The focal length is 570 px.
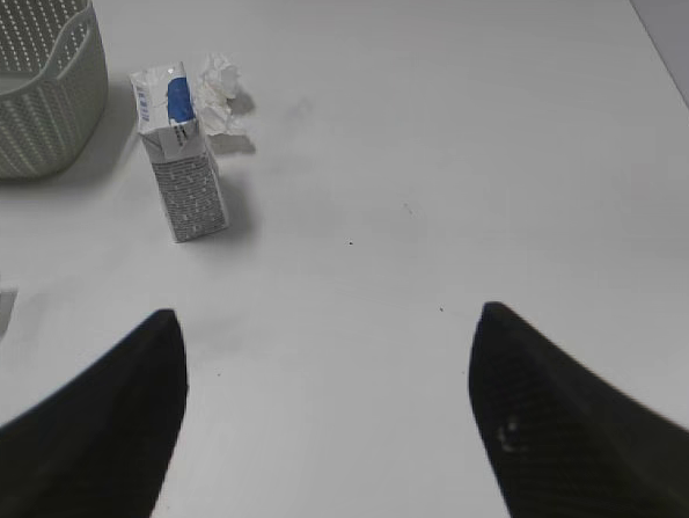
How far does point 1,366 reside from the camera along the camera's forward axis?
1.150ft

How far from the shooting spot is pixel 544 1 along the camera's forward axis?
570 millimetres

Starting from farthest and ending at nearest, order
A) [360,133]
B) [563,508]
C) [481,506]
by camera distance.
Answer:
1. [360,133]
2. [481,506]
3. [563,508]

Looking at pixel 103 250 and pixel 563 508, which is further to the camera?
pixel 103 250

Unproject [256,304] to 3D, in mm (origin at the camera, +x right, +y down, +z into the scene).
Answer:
(-58, 30, 373)

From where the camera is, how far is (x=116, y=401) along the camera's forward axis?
0.085 meters

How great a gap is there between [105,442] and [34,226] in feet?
1.272

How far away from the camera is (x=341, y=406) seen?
33.3 centimetres

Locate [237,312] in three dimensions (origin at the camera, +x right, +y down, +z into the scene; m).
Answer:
(-0.069, 0.034, 0.370)

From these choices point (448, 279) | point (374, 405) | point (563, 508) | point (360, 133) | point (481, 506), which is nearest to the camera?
point (563, 508)

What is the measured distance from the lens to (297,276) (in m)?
0.385

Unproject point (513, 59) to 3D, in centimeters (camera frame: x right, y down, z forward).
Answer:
(15.4, -18.2, 51.7)

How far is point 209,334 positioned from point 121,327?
0.057 meters

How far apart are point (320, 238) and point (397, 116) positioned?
0.143m

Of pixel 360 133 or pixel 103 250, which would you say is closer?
pixel 103 250

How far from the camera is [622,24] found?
1.784 ft

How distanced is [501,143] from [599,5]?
9.13 inches

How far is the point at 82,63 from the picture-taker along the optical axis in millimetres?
421

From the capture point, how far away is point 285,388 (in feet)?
1.113

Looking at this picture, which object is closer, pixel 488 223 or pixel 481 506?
pixel 481 506

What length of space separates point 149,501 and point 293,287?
10.96 inches

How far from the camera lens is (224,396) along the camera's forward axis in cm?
33.7
